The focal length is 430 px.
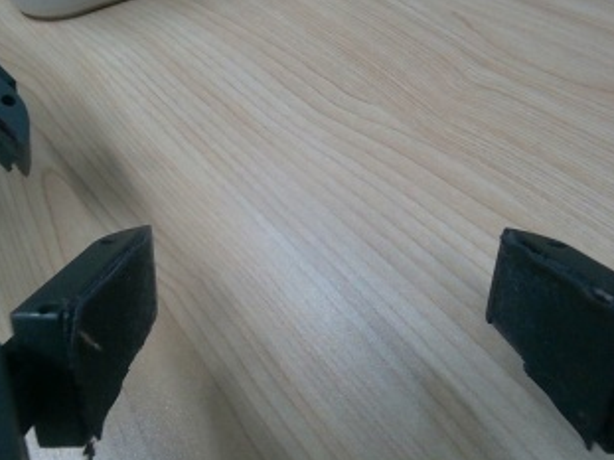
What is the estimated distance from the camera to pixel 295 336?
12.5 cm

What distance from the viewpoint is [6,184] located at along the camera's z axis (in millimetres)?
162

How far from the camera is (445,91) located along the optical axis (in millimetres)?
201

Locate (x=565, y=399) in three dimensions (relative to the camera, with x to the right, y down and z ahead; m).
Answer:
(0.045, 0.029, 0.077)

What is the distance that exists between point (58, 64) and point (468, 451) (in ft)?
0.802

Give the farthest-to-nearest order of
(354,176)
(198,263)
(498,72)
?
1. (498,72)
2. (354,176)
3. (198,263)

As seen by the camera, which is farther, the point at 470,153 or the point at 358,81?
the point at 358,81

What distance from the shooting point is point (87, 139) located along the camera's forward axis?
0.178m

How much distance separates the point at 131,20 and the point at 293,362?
0.223 m

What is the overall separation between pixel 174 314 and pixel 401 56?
0.555 feet

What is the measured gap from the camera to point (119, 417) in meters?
0.110

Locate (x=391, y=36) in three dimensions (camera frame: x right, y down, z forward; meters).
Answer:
(0.045, -0.103, 0.231)

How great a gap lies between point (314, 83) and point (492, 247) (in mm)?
111

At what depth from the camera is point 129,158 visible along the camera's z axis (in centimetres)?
17.1

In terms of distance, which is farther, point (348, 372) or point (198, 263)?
point (198, 263)

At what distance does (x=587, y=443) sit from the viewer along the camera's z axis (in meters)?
0.073

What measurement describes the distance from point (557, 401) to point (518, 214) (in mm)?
89

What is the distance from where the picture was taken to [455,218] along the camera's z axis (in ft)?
0.505

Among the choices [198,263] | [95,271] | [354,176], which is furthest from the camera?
[354,176]

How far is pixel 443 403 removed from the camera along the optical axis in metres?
0.115

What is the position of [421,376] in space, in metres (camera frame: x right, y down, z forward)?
(0.031, 0.040, 0.119)

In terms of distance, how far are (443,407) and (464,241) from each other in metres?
0.057

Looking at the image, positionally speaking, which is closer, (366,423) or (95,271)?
(95,271)
